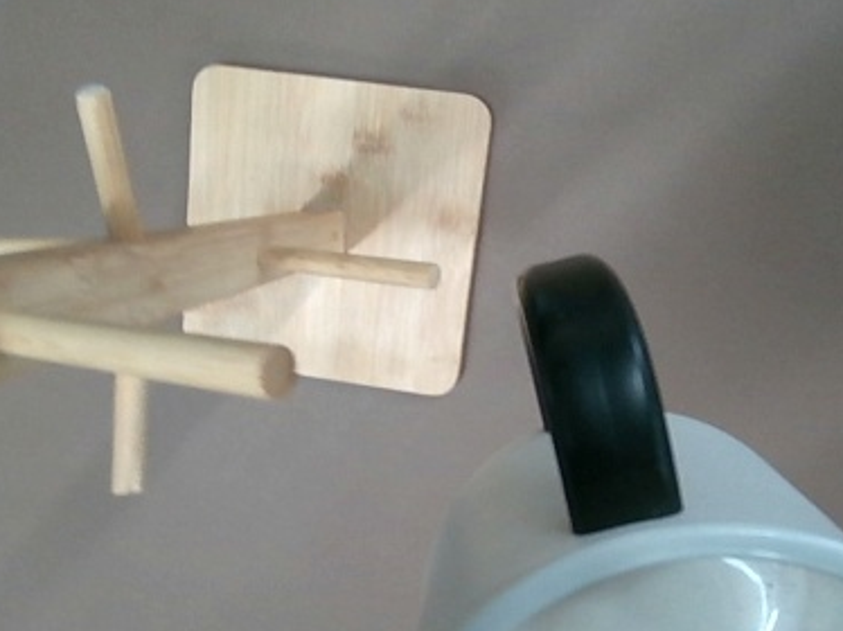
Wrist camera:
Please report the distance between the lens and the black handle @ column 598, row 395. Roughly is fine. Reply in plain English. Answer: The camera sees the black handle @ column 598, row 395 at a depth of 5 in.
